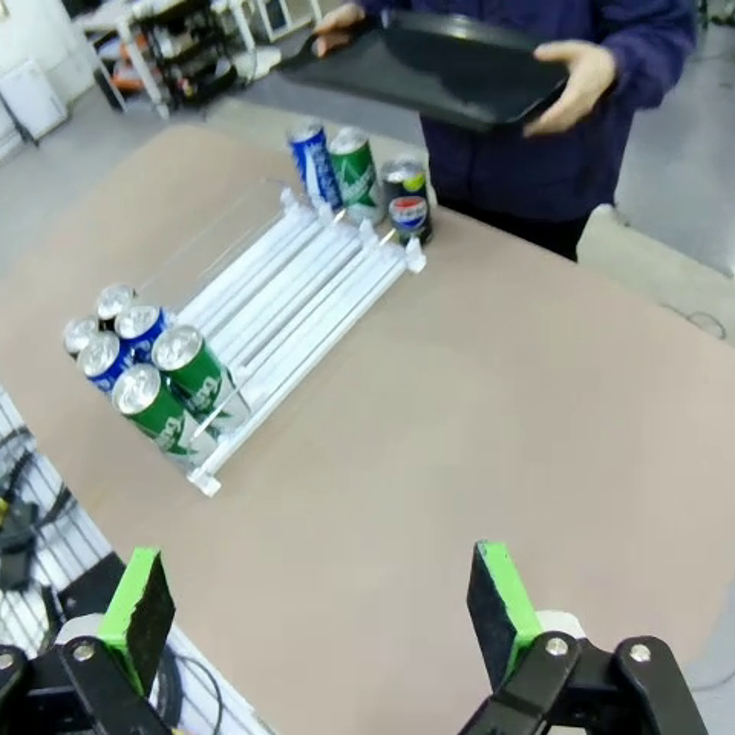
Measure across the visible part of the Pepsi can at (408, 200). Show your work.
Physical size ≈ 4.9 cm
Edges: (386, 204), (427, 198)
Apparent size = √((427 − 386)² + (204 − 198)²) = 41 px
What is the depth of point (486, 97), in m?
0.578
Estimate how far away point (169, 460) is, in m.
0.610
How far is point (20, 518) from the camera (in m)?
0.781
